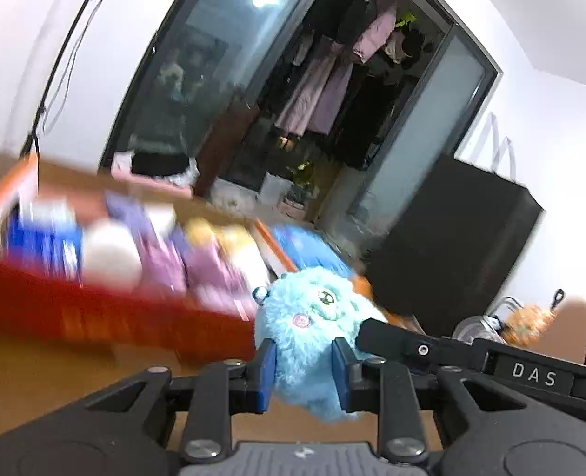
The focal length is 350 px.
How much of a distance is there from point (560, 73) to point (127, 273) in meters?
3.400

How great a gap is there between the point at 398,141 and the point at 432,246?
1938 millimetres

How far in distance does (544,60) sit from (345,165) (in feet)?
7.730

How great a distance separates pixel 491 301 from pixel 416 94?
205.9 cm

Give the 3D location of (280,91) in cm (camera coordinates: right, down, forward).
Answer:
(-12.5, -139.0, 309.5)

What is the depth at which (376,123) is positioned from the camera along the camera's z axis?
3.340 meters

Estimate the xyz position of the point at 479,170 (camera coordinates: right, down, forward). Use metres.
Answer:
(0.328, -0.125, 0.548)

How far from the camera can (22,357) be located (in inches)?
7.06

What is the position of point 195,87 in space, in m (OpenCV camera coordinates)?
(-0.539, -0.832, 1.735)

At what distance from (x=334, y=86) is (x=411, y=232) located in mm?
2705

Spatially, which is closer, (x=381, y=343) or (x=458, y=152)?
(x=381, y=343)

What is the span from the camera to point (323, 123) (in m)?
3.057

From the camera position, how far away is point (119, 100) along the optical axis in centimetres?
148.7

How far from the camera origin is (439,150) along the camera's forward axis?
8.270 feet

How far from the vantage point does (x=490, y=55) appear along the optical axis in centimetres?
216.0

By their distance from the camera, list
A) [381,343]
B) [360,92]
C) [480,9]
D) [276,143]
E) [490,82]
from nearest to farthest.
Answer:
[381,343]
[480,9]
[490,82]
[360,92]
[276,143]

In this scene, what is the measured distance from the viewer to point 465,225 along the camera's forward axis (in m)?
0.539

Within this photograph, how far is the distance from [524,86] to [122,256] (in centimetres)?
335.1

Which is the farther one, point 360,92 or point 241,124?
point 360,92

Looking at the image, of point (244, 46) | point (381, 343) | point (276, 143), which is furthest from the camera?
point (276, 143)

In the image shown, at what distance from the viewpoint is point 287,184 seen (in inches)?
149.74

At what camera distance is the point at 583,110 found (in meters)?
1.936

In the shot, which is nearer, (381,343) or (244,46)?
(381,343)
